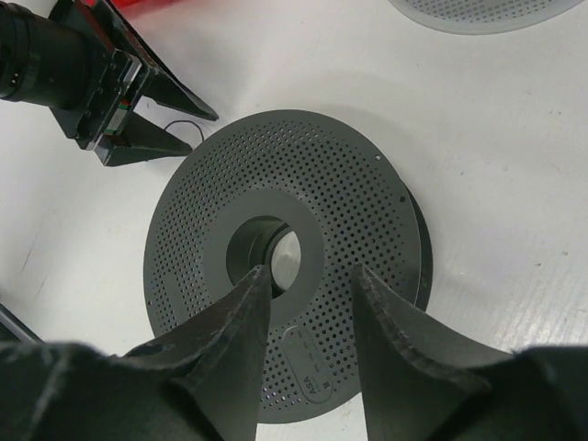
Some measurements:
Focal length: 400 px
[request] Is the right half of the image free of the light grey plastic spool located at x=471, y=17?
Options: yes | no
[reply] no
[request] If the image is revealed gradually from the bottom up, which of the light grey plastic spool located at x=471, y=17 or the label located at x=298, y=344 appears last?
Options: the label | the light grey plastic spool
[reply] the light grey plastic spool
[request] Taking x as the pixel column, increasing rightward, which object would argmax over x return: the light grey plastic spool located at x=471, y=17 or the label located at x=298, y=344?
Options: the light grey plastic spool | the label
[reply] the light grey plastic spool
